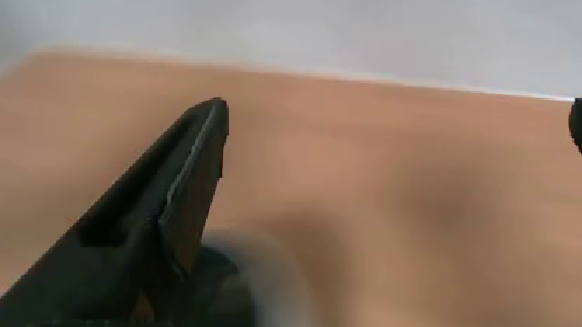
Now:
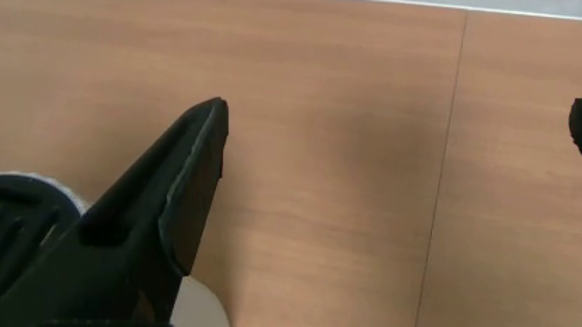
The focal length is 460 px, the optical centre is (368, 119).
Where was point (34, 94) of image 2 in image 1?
hidden
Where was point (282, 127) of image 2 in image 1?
[376, 204]
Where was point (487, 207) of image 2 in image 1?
[573, 290]
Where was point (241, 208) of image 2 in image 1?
[341, 279]
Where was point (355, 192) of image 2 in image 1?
[445, 270]
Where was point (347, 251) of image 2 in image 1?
[438, 326]
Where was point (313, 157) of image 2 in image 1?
[405, 234]
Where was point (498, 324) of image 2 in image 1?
out of view
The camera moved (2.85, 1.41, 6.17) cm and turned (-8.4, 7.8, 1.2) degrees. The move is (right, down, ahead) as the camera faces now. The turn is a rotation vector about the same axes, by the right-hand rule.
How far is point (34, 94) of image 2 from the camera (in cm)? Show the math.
Same point in image 1: hidden, so can't triangulate
Depth by eye ≈ 58.2 cm
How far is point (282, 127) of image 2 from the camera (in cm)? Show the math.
Same point in image 1: (376, 204)
Lens distortion: small
With the camera's turn undone = (376, 204) rotated by (8.4, -7.8, -1.2) degrees = (314, 136)
Disparity in x = 314 − 282 = 32 px
Pixels from centre = 314 − 368 = -54 px
Depth = (focal length × move right − pixels from centre × move ahead) / disparity = (460 × 2.85 − (-54) × 6.17) / 32 = (1311 − (-333.18)) / 32 = 1644.18 / 32 = 51.4 cm
